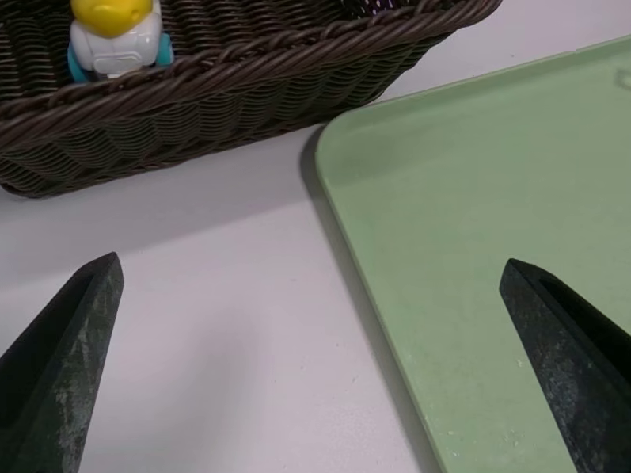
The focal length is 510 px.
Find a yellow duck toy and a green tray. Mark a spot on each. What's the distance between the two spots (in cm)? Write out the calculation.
Yellow duck toy: at (118, 38), depth ≈ 26.9 cm
Green tray: at (530, 165), depth ≈ 29.8 cm
Gap in the image plane ≈ 24.1 cm
Depth gap = 29.8 - 26.9 = 2.9 cm
Distance = sqrt(gap in the image plane^2 + depth gap^2) = sqrt(24.1^2 + 2.9^2) = 24.3 cm
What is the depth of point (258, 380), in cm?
25.6
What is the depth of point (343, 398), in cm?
25.3
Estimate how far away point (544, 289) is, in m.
0.107
